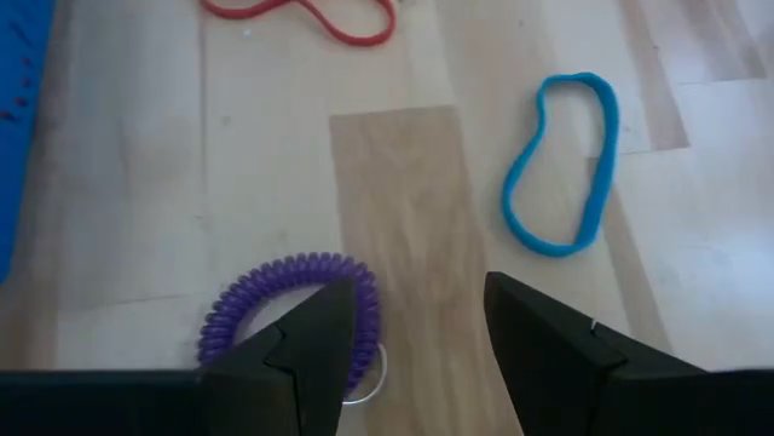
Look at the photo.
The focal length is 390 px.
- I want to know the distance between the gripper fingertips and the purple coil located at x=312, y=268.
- 1.4in.
